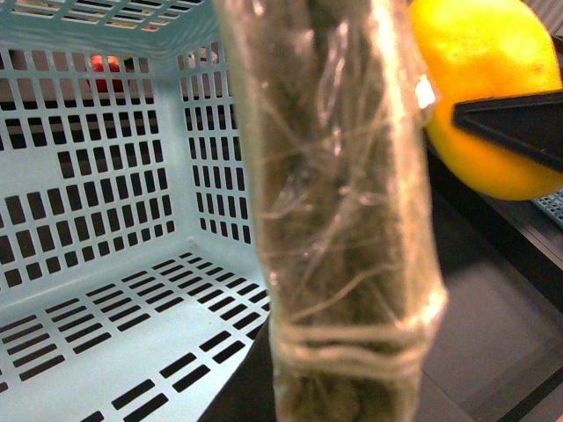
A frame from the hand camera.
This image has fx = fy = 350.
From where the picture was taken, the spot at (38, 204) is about 11.3 in away.
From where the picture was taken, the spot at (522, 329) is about 24.8 in away.
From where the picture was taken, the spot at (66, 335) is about 10.2 in away.
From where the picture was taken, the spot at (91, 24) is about 9.7 in away.
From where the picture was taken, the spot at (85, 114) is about 11.1 in away.
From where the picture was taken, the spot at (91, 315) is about 10.9 in away.
